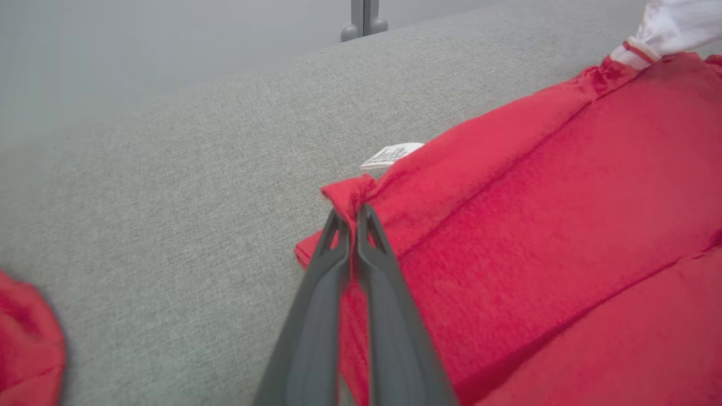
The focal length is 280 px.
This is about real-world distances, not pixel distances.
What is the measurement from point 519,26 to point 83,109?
689 millimetres

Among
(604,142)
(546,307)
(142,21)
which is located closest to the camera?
(546,307)

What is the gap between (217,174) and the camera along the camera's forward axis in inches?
7.55

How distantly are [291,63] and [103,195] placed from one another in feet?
0.643

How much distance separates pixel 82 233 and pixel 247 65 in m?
0.458

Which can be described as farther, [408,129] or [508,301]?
[408,129]

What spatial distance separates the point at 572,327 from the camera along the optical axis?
0.128 metres

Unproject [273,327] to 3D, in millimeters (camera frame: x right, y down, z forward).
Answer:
(-42, 64, 136)

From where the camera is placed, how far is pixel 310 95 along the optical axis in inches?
9.43

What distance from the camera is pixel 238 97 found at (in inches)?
9.80

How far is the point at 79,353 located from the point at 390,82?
269mm

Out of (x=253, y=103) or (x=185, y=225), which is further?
(x=253, y=103)

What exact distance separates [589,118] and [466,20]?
0.185 m

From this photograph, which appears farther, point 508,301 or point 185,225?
point 185,225

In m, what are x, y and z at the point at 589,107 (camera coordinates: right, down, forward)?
(0.178, -0.069, 0.209)

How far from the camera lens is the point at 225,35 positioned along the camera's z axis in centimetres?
48.1

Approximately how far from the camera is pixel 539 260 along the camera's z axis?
0.486 ft

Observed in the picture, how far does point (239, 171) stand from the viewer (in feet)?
0.629

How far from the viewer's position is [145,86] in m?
0.488

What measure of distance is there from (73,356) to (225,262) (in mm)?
85

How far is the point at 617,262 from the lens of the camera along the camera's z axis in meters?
0.146

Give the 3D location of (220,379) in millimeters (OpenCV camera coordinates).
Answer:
(-63, 84, 125)

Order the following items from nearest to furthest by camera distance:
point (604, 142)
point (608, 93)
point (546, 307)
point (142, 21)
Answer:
point (546, 307), point (604, 142), point (608, 93), point (142, 21)
